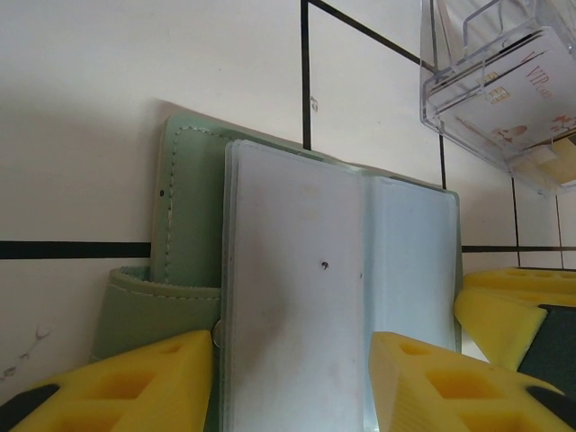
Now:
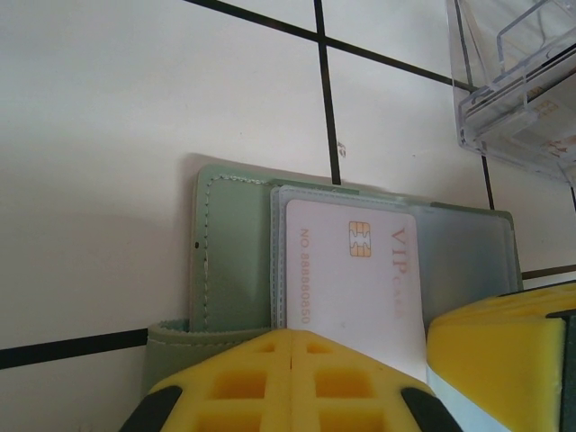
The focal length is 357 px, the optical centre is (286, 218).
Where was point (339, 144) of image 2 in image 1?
[312, 98]
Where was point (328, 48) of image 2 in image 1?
[309, 4]
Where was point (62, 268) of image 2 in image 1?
[29, 174]
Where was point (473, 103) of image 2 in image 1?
[436, 83]
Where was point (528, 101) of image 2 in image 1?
[485, 85]
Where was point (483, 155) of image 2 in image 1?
[441, 134]
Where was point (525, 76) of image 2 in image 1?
[484, 61]
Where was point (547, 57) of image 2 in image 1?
[503, 45]
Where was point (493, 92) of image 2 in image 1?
[455, 74]
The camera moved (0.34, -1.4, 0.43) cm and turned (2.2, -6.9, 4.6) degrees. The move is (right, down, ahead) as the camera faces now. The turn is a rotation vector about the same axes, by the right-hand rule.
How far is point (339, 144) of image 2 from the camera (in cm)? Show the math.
Same point in image 1: (312, 98)
Lens distortion: small
Without the rotation = (312, 98) rotated by (-2.2, 6.9, -4.6) degrees = (346, 108)
Parallax in y = 108 - 144 = -36 px
Pixels from centre = 108 - 218 = -110 px
Depth = (focal length * move down - pixels from centre * move ahead) / parallax = (357 * (-1.4) - (-110) * 0.43) / (-36) = (-499.8 - (-47.3)) / (-36) = -452.5 / (-36) = 12.6 cm
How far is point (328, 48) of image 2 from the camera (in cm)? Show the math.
Same point in image 1: (309, 4)
Lens distortion: small
Without the rotation = (309, 4) rotated by (-2.2, 6.9, -4.6) degrees = (335, 17)
Parallax in y = 17 - 48 = -31 px
Pixels from centre = 17 - 218 = -201 px
Depth = (focal length * move down - pixels from centre * move ahead) / parallax = (357 * (-1.4) - (-201) * 0.43) / (-31) = (-499.8 - (-86.43)) / (-31) = -413.37 / (-31) = 13.3 cm
